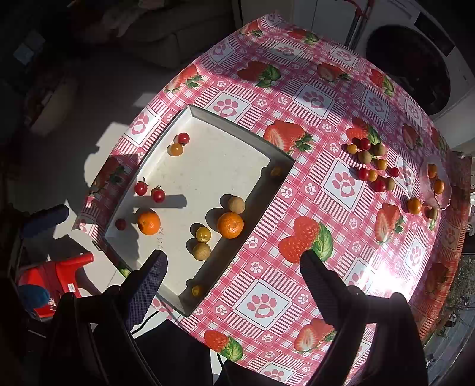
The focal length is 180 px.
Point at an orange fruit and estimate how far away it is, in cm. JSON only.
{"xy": [230, 223], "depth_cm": 25.3}
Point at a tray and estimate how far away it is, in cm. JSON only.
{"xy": [225, 161], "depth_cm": 30.0}
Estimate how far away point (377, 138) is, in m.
0.278
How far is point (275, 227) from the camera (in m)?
0.279
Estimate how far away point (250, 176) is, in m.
0.293
